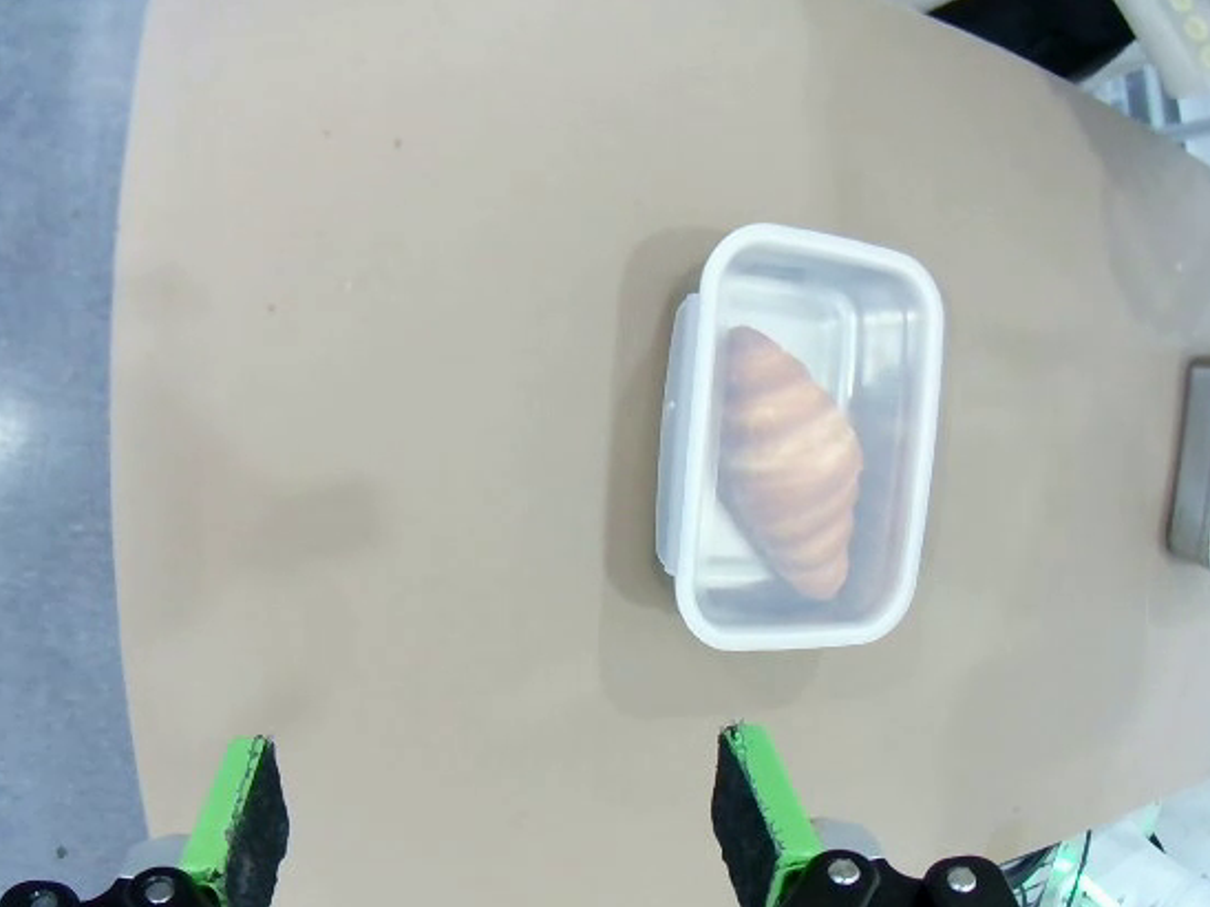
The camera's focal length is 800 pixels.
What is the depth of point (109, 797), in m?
1.257
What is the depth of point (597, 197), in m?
0.368
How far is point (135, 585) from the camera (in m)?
0.360
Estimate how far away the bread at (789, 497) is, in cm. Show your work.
Real size ≈ 12.1 cm
Endpoints: (787, 580), (794, 357)
Apparent size = √((794 - 787)² + (580 - 357)²) = 223 px
Distance = focal length × real size / apparent size = 800 × 12.1 / 223 = 43.4 cm
